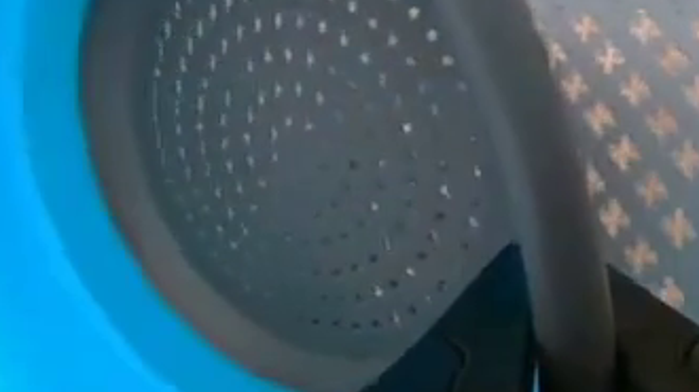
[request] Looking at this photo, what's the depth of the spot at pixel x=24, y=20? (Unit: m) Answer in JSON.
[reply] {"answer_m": 0.171}
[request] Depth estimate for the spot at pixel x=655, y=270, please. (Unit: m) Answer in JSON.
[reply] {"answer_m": 0.146}
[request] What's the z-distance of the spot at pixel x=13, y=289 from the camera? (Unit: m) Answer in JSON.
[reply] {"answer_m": 0.180}
